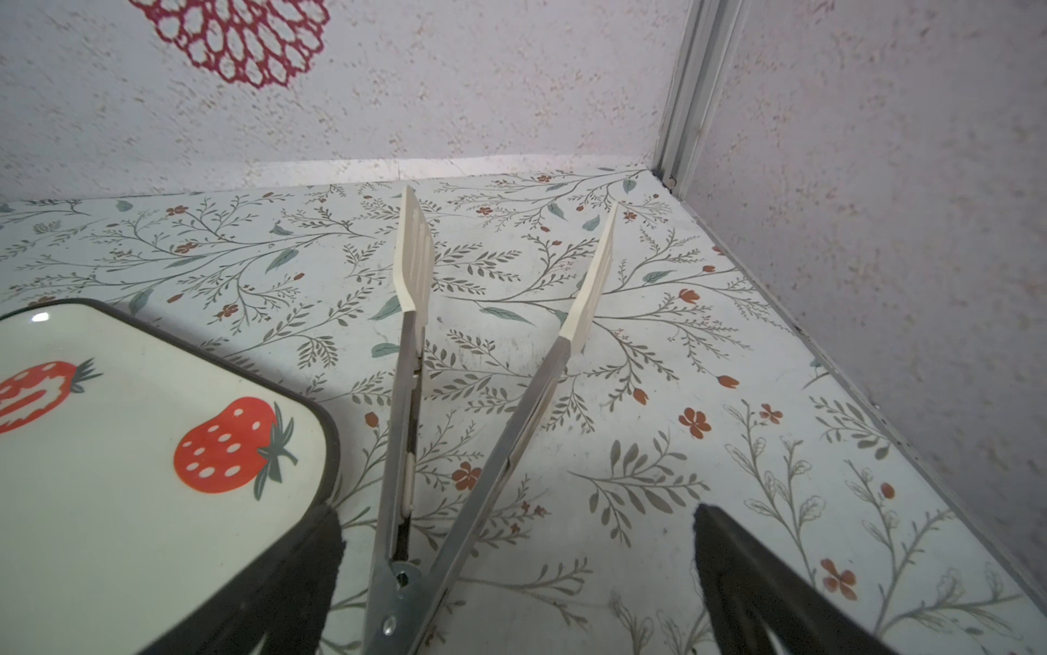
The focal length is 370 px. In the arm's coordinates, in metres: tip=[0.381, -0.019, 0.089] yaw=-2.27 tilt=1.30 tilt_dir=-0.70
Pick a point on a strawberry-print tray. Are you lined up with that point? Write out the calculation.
Strawberry-print tray: at (165, 462)
Where the gripper would land if it went straight down: (518, 607)
Gap right in the picture: about -0.175 m
Gap up in the picture: about 0.056 m
Picture right, in the arm's axes = (cos(yaw), sin(yaw)) = (cos(-2.27), sin(-2.27)) = (-0.644, -0.765)
Picture up, in the arm's axes = (-sin(yaw), cos(yaw)) = (0.765, -0.644)
Move = gap right * picture right + gap up * picture up = -0.175 * (-0.644, -0.765) + 0.056 * (0.765, -0.644) = (0.156, 0.098) m
Target = tip + move = (0.381, -0.019) + (0.156, 0.098) = (0.537, 0.079) m
Distance to move = sqrt(0.156^2 + 0.098^2) = 0.184 m
Lined up (within 0.02 m)? 0.184 >= 0.02, so no
